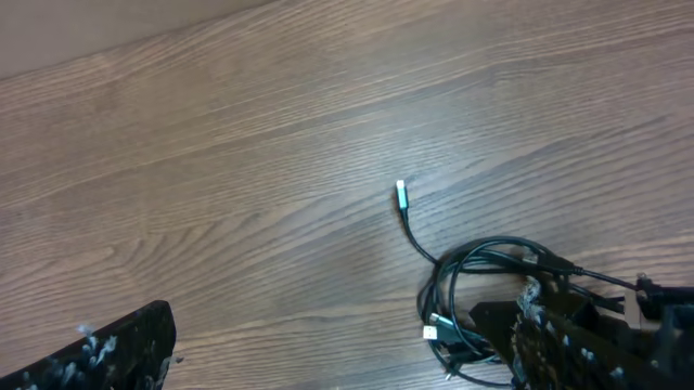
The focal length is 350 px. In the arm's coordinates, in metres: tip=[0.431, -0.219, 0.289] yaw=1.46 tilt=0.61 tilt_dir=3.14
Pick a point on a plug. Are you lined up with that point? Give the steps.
Plug: pixel (400, 195)
Going straight down, the gripper lands at: (367, 267)
Gap right in the picture ≈ 0.037 m
Gap up in the picture ≈ 0.078 m
Picture right, in the arm's axes = (cos(yaw), sin(yaw)) = (cos(1.46), sin(1.46)) = (0.111, 0.994)
Picture up, in the arm's axes = (-sin(yaw), cos(yaw)) = (-0.994, 0.111)
Move = gap right × picture right + gap up × picture up = 0.037 × (0.111, 0.994) + 0.078 × (-0.994, 0.111) = (-0.073, 0.045) m
Goal = tip + move = (0.431, -0.219) + (-0.073, 0.045) = (0.358, -0.174) m
Length of the move = √((-0.073)² + 0.045²) = 0.086 m
Lined up (within 0.02 m)? 0.086 ≥ 0.02, so no
